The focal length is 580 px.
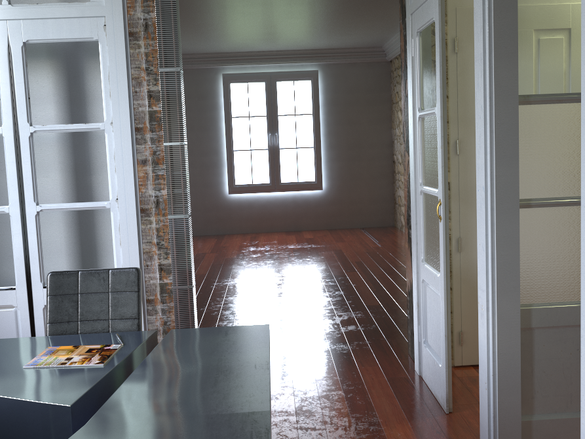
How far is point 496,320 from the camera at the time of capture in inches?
93.8

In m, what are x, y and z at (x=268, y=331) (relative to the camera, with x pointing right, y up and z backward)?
(-0.10, -0.48, -2.51)

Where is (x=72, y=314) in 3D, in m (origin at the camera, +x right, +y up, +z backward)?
(-1.00, -0.43, -2.66)

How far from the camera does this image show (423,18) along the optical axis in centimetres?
311

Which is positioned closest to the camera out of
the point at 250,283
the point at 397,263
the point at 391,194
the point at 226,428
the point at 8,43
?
the point at 226,428

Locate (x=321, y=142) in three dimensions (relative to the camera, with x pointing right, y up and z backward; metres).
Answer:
(0.49, 1.30, -9.73)

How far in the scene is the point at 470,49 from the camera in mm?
3473

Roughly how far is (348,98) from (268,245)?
2.94m

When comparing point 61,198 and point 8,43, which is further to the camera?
point 61,198

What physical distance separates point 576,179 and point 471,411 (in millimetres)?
1400

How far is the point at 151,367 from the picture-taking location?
2152 mm

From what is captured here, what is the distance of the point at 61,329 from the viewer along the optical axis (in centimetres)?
265

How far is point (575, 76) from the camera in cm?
238

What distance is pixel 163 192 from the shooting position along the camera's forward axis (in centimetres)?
320

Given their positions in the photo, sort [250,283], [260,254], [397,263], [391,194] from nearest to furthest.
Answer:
[250,283] → [397,263] → [260,254] → [391,194]

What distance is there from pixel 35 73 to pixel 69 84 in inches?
8.4

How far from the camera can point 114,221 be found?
10.5 ft

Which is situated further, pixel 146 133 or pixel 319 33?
pixel 319 33

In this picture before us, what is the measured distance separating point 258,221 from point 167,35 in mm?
6869

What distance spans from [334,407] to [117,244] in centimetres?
150

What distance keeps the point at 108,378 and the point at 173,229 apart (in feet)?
3.92

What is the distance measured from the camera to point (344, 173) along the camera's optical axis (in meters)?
9.81

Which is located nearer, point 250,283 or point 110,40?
point 110,40
